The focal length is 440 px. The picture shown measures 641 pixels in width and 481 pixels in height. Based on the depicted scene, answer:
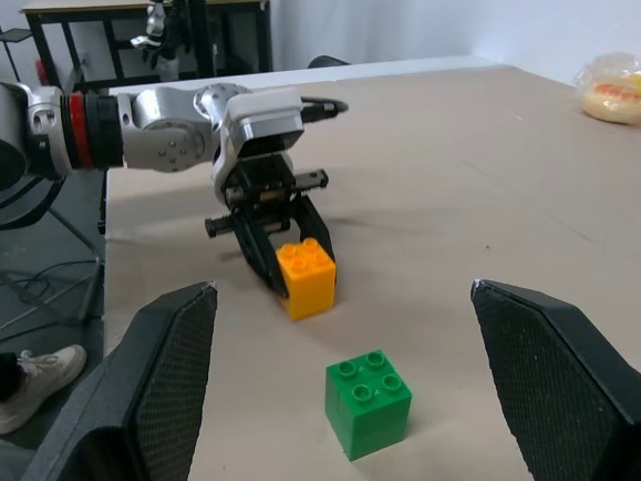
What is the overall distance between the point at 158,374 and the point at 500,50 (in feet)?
3.308

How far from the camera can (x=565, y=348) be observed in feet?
0.229

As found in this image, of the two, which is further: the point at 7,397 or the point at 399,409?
the point at 7,397

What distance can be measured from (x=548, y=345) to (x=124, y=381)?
2.63 inches

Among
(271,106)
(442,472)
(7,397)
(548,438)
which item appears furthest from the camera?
(7,397)

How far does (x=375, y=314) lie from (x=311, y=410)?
0.084 m

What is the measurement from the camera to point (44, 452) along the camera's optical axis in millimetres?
52

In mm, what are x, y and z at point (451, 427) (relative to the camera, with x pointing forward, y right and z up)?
(215, 64, -92)

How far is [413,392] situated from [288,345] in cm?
7.6

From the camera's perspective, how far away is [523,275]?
322 millimetres

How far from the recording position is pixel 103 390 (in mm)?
59

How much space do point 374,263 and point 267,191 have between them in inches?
3.88

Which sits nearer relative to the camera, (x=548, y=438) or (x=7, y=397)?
(x=548, y=438)

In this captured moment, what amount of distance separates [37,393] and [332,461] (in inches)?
46.01

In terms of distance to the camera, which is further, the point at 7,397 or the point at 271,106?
the point at 7,397

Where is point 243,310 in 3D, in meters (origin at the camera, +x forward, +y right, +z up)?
(0.286, -0.051, -0.046)

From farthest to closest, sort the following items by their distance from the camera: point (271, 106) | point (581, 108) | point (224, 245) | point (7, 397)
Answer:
point (7, 397) > point (581, 108) > point (224, 245) > point (271, 106)

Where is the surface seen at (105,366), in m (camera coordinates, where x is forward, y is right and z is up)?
(0.063, -0.032, -0.019)

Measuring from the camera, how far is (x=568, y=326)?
0.242 feet

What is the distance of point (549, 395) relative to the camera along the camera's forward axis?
7.3cm

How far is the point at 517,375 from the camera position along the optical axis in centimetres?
8.4

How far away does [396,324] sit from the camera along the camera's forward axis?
27.6 centimetres

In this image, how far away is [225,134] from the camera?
0.276m
